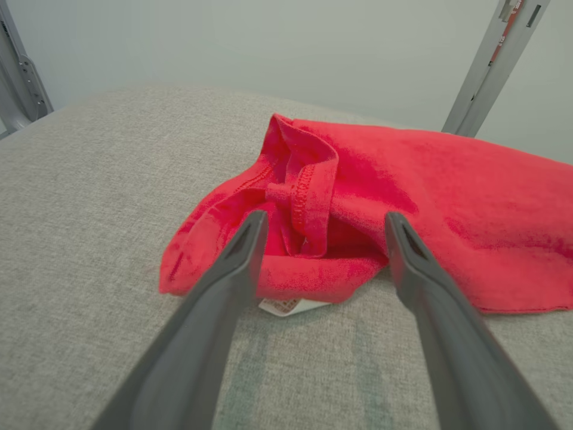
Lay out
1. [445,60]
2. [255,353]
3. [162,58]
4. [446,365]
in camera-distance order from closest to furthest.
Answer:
1. [446,365]
2. [255,353]
3. [445,60]
4. [162,58]

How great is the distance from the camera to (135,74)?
2.156 feet

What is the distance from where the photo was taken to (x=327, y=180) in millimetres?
142

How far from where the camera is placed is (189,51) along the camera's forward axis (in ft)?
1.97

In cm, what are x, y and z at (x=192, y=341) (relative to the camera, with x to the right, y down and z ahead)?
(-2.0, 2.8, 6.6)

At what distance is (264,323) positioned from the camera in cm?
14.4

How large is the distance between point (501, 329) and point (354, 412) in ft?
0.31

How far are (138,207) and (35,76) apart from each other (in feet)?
2.56

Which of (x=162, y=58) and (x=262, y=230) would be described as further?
(x=162, y=58)

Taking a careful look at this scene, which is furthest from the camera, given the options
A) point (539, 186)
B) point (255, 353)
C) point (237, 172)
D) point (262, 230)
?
point (237, 172)

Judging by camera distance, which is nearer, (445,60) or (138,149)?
(138,149)

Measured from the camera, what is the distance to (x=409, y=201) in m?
0.15

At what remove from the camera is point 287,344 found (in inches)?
5.45

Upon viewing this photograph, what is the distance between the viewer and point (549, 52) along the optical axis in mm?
447

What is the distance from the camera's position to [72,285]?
6.11 inches

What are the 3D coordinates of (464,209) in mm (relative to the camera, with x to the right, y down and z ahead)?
(101, -3, 156)

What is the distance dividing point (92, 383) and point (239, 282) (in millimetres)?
95

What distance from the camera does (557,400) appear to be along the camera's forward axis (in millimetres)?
122

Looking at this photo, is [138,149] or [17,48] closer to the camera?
[138,149]

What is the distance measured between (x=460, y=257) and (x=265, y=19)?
562 millimetres

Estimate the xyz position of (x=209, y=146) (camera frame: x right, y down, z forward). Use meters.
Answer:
(-0.063, -0.058, 0.248)

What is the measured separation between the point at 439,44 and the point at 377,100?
0.15m

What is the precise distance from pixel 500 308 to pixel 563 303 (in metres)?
0.05
